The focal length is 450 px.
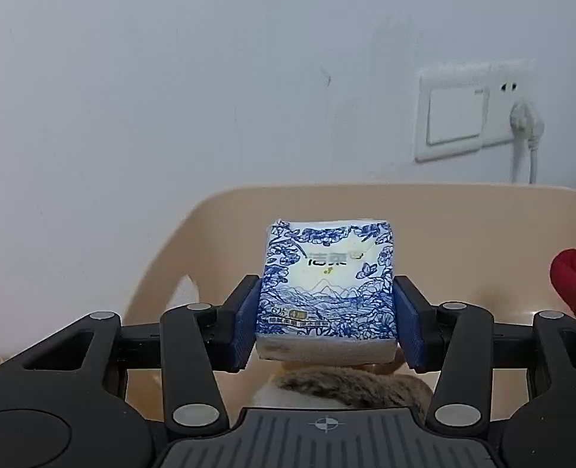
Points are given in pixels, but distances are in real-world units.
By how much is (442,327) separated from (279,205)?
216 millimetres

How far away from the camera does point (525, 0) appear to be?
0.36 metres

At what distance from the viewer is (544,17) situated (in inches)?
14.96

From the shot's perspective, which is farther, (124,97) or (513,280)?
(513,280)

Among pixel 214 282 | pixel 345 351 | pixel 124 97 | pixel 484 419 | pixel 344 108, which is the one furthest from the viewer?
pixel 344 108

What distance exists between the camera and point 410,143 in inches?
15.38

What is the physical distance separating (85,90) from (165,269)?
0.13 metres

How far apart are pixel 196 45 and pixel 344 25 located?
0.12 m

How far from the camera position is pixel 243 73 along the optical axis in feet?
0.99

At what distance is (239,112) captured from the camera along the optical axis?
0.32 metres

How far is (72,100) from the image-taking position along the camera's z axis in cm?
26.7

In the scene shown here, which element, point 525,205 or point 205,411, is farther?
point 525,205

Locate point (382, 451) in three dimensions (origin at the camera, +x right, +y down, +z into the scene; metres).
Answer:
(0.013, 0.031, 0.057)

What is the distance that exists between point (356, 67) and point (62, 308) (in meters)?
0.32

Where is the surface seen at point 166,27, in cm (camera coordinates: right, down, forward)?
(-8.4, -13.5, 26.6)

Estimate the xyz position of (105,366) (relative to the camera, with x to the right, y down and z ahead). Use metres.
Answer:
(-0.035, 0.026, 0.078)

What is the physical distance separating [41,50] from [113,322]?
0.23 meters

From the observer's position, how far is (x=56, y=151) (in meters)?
0.28

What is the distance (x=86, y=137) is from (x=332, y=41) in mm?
196

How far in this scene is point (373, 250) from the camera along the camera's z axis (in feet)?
0.49

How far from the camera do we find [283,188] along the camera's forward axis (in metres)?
0.31

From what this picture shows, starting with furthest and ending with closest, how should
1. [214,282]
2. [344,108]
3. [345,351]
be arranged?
1. [344,108]
2. [214,282]
3. [345,351]

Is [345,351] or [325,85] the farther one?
[325,85]
